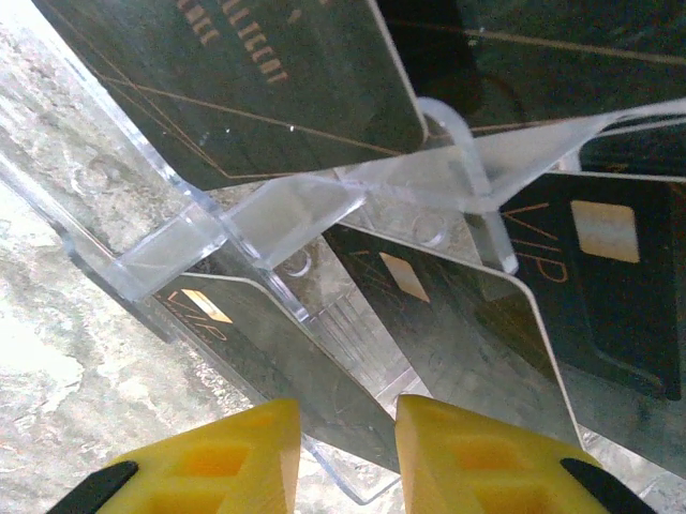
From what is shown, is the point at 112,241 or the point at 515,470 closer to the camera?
the point at 515,470

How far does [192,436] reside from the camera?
0.072 metres

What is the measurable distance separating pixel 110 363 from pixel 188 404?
0.087 ft

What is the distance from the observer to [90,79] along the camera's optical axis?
8.8 centimetres

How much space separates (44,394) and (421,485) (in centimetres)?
9.8

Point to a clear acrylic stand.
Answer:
(291,205)

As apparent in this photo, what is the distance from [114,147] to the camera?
9.4 centimetres

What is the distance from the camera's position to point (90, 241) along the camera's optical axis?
3.89 inches

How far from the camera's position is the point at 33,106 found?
8.5 cm

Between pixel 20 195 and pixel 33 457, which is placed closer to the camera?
pixel 20 195

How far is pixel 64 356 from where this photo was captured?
0.106m

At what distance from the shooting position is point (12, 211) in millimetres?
90

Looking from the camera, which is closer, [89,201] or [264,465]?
[264,465]

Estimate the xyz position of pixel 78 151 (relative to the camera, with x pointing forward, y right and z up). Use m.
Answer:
(0.091, -0.058, 0.023)

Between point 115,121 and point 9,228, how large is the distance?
0.108 feet

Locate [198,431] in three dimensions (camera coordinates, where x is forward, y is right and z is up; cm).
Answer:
(7.5, -2.6, -3.1)

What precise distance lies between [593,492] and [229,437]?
5.6cm

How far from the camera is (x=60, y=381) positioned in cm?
10.8
